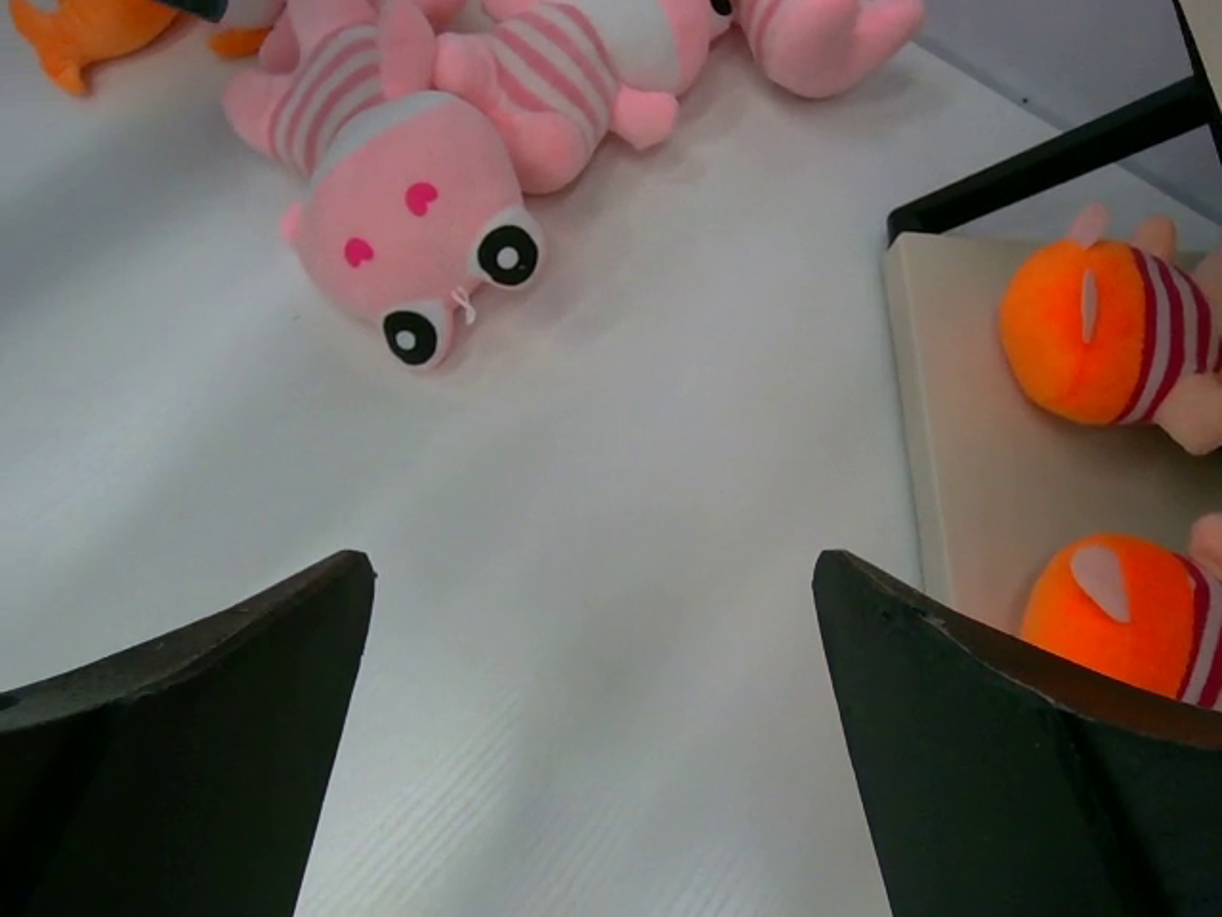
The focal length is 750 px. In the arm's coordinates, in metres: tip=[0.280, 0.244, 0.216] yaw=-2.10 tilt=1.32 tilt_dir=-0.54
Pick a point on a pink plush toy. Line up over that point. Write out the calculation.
Pink plush toy: at (409, 220)
Where the gripper would land: (575, 704)
Gap right in the picture ~ -0.081 m
Gap up in the picture ~ 0.200 m
Picture right, in the arm's axes = (cos(yaw), sin(yaw)) = (cos(-2.10), sin(-2.10)) = (-0.505, -0.863)
Picture up, in the arm's axes = (-sin(yaw), cos(yaw)) = (0.863, -0.505)
Move = gap right * picture right + gap up * picture up = -0.081 * (-0.505, -0.863) + 0.200 * (0.863, -0.505) = (0.214, -0.031) m
New position = tip + move = (0.280, 0.244) + (0.214, -0.031) = (0.494, 0.213) m
Distance to move = sqrt(0.214**2 + (-0.031)**2) = 0.216 m
Lined up to begin with (within 0.02 m)? 0.216 >= 0.02, so no
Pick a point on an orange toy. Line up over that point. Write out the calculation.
Orange toy: at (1110, 329)
Where the gripper would land: (575, 704)
Gap right in the picture ~ 0.218 m
Gap up in the picture ~ 0.138 m
Picture right, in the arm's axes = (cos(yaw), sin(yaw)) = (cos(-2.10), sin(-2.10)) = (-0.505, -0.863)
Picture up, in the arm's axes = (-sin(yaw), cos(yaw)) = (0.863, -0.505)
Move = gap right * picture right + gap up * picture up = 0.218 * (-0.505, -0.863) + 0.138 * (0.863, -0.505) = (0.009, -0.258) m
New position = tip + move = (0.280, 0.244) + (0.009, -0.258) = (0.289, -0.014) m
Distance to move = sqrt(0.009**2 + (-0.258)**2) = 0.258 m
Lined up to begin with (within 0.02 m)? 0.258 >= 0.02, so no
